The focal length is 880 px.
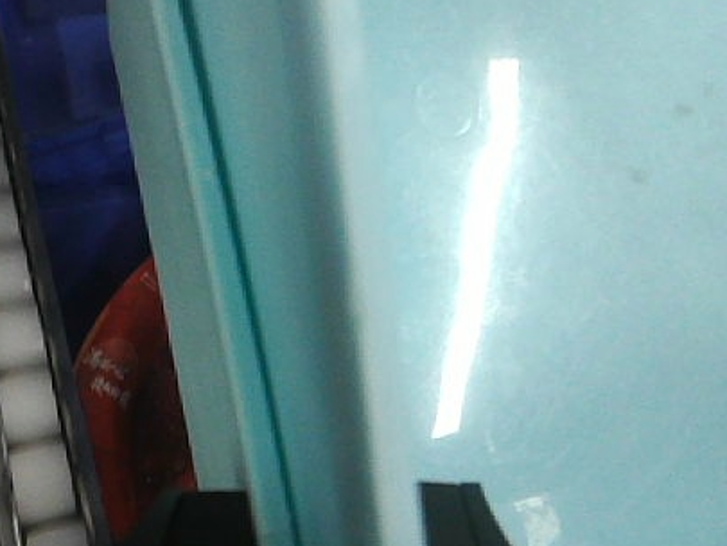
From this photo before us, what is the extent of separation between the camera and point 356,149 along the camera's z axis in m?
0.073

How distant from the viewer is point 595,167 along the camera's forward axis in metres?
0.199

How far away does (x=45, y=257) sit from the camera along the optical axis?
0.423 meters

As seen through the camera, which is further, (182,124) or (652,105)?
(652,105)

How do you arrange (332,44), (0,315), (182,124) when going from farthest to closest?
(0,315) → (182,124) → (332,44)

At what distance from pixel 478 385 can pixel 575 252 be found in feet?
0.120

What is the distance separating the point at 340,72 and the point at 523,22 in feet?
0.417

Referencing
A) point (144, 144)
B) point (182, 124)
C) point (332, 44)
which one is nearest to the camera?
point (332, 44)

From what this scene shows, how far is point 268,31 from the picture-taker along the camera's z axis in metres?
0.079

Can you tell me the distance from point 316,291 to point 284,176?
0.037 feet

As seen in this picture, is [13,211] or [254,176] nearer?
[254,176]

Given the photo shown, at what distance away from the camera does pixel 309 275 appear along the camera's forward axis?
0.259ft

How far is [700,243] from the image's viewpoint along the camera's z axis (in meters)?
0.211

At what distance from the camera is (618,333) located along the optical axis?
7.84 inches

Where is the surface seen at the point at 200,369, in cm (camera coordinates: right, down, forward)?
(-2.1, 1.3, 11.5)

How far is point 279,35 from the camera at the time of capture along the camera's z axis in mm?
76

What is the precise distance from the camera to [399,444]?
75mm

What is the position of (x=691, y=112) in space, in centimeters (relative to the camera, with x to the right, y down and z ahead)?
(7.5, -3.7, 21.2)

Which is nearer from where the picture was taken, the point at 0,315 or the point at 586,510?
the point at 586,510

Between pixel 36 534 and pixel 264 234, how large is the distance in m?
0.300

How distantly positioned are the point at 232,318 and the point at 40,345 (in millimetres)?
325

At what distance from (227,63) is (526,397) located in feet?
0.390

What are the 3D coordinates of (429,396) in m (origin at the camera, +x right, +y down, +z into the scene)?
(0.013, 0.025, 0.181)
